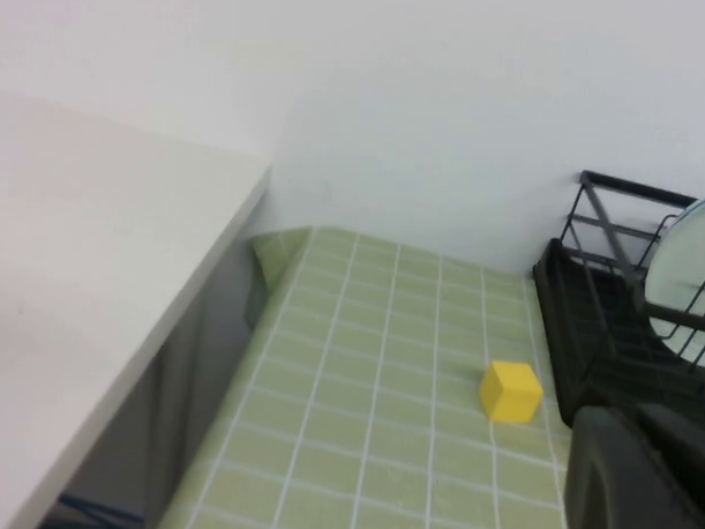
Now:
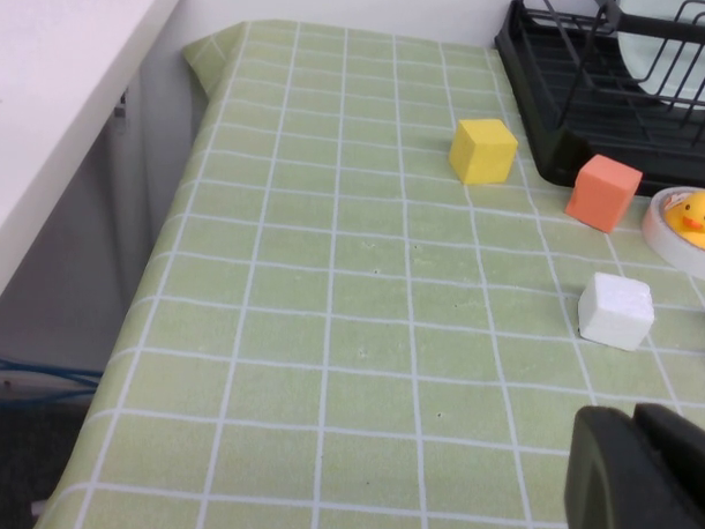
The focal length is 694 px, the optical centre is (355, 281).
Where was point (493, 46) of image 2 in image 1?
[530, 276]
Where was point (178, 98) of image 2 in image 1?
[240, 279]
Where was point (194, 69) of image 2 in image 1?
[259, 259]
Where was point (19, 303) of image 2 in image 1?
hidden
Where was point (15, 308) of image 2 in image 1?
hidden
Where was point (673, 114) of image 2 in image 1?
[694, 375]
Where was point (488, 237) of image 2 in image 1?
[507, 482]
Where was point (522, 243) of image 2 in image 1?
[538, 492]
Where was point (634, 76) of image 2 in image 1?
[657, 333]
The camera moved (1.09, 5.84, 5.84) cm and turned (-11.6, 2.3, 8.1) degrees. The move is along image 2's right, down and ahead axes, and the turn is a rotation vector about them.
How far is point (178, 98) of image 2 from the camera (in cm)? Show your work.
In image 1: (240, 279)
Lens distortion: small
With the camera's turn undone = (240, 279) rotated by (11.6, -2.3, -8.1) degrees = (199, 155)
Shift in y = 155 - 98 = 57 px
Pixels from centre = 155 - 281 = -126 px
Depth = (focal length · move down - pixels from centre · move ahead) / shift = (694 · 5.84 - (-126) · 5.84) / 57 = (4052.96 - (-735.84)) / 57 = 4788.8 / 57 = 84.0 cm
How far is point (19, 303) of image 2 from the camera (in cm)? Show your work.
In image 1: hidden, so can't triangulate
Estimated depth ≈ 108.8 cm
